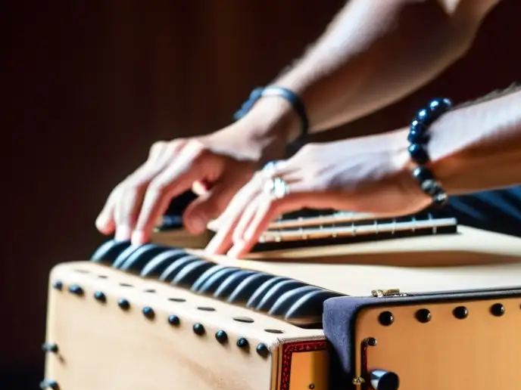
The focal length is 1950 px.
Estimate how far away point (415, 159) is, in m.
1.39
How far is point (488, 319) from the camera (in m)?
1.25
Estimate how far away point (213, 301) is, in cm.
135.6
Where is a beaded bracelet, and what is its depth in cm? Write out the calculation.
Location: (421, 151)
Edge pixels: (428, 103), (435, 204)
Size in the image = √((435 - 428)² + (204 - 103)²) = 101 px
Physical size ≈ 7.2 cm
Distance from the camera = focal length · physical size / size in the image = 1950 · 7.2 / 101 = 139.0 cm
